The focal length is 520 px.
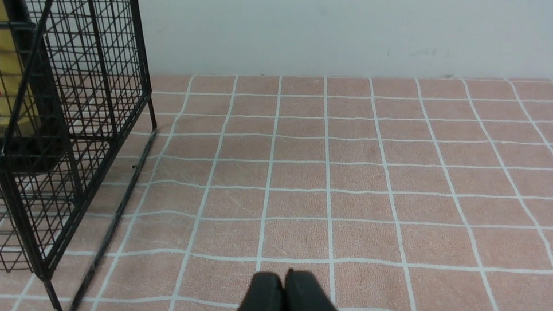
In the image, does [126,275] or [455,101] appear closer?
[126,275]

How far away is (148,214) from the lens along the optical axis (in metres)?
0.404

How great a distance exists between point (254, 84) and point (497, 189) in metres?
0.285

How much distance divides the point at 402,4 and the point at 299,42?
0.114 meters

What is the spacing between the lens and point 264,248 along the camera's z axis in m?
0.370

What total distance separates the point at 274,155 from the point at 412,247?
0.156 meters

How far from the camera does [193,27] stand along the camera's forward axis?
57.8 cm

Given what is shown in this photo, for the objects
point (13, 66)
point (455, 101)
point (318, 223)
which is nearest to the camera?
point (13, 66)

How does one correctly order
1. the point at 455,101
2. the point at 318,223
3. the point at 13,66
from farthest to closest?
the point at 455,101
the point at 318,223
the point at 13,66

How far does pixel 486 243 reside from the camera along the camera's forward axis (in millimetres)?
372

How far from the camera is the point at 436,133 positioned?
1.642 ft

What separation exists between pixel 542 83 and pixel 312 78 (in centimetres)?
25.2

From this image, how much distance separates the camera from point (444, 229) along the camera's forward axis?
15.13 inches

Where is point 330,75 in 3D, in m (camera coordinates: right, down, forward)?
(0.062, -0.092, 0.605)

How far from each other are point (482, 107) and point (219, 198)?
29.6 cm

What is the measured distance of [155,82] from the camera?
0.602 metres

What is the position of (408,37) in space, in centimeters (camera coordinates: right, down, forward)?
(14.4, -12.8, 57.4)

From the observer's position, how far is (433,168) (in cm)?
45.2

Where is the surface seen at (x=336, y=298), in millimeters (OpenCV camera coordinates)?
(38, 91, 330)

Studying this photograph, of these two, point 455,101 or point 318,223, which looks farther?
point 455,101

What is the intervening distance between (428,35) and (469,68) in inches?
2.50

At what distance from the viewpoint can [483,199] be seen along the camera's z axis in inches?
16.33

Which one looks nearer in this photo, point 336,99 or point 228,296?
point 228,296
